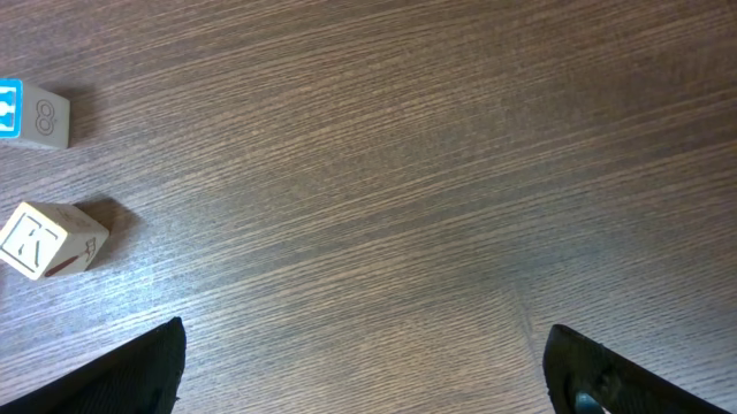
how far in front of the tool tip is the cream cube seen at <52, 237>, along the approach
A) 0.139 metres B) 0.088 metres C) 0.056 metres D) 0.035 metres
B
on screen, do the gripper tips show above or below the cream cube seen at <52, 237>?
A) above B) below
B
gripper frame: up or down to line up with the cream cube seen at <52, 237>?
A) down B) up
A
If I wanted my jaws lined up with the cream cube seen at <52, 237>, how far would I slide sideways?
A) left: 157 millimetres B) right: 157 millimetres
A
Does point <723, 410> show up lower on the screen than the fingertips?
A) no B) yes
B
